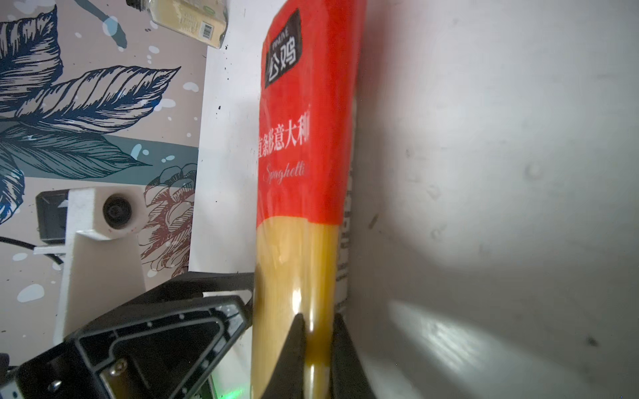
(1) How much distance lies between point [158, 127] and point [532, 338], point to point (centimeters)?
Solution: 56.4 cm.
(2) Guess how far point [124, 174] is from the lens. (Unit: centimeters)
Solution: 43.5 cm.
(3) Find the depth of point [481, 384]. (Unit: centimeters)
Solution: 6.9 cm.
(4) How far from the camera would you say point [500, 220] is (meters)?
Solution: 0.066 m.
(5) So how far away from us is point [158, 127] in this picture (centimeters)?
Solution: 44.7 cm.
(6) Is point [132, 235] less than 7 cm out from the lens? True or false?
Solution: False.
